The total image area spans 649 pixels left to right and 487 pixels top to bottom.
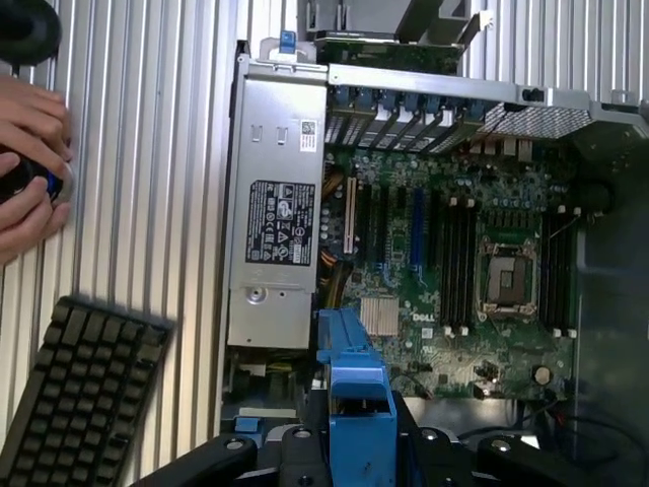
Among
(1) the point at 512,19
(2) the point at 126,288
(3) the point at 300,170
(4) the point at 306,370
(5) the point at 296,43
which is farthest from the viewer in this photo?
(1) the point at 512,19

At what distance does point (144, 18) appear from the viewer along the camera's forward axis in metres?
0.470

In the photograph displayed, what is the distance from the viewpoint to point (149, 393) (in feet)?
1.489

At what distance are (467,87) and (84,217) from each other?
1.401 feet

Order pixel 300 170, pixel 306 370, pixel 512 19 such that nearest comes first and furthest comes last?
pixel 300 170 < pixel 306 370 < pixel 512 19

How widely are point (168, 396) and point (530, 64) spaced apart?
0.608 m

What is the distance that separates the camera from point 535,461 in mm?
88

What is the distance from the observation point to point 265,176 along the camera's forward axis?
1.020 feet

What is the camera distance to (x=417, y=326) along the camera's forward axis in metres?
0.468

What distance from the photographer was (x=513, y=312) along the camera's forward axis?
473 millimetres

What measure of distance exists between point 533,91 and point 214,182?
13.39 inches

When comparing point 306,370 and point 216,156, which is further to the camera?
point 216,156

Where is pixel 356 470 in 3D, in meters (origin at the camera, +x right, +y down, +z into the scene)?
(0.008, 0.057, 0.102)

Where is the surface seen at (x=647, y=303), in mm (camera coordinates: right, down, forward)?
(323, 56, 394)

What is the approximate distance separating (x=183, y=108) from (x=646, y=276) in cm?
53.2

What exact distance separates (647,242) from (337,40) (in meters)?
0.376

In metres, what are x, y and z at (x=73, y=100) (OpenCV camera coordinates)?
(-0.294, -0.173, 0.463)

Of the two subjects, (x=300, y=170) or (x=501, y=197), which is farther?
(x=501, y=197)

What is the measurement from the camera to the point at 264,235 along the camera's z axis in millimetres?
310

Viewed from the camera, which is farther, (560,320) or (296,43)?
(560,320)

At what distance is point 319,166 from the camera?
315mm

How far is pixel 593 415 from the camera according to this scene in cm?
45.3

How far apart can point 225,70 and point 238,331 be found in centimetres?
32.8
